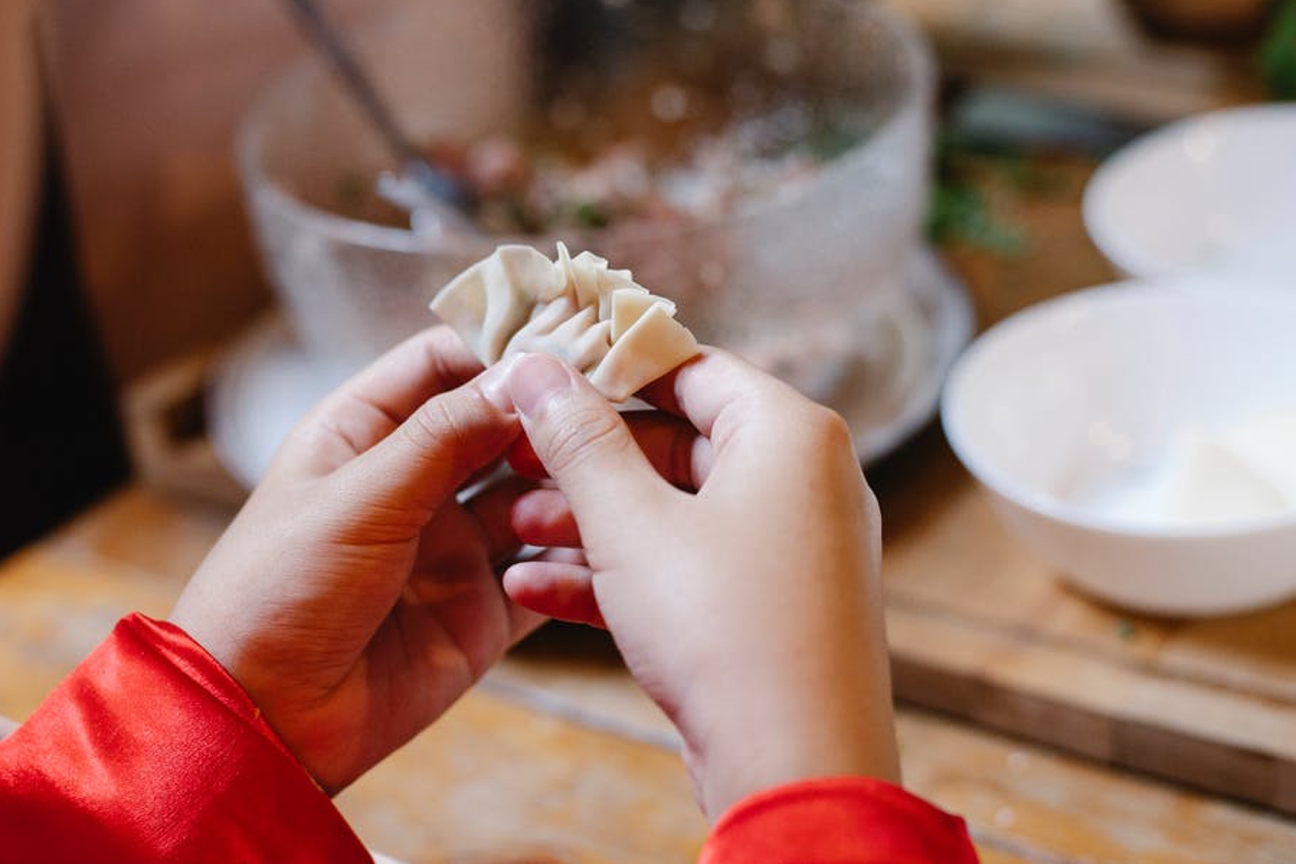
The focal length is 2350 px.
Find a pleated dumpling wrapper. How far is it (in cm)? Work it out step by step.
Pixel: (566, 316)
Opposite edges: (445, 285), (694, 350)
Apparent size = √((694 - 445)² + (350 - 285)²) = 257 px
Real size ≈ 7.0 cm
Distance from the camera = focal length × real size / apparent size = 2350 × 7.0 / 257 = 64.0 cm
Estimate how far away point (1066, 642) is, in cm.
77.4
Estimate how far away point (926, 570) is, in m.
0.82
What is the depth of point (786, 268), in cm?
84.7
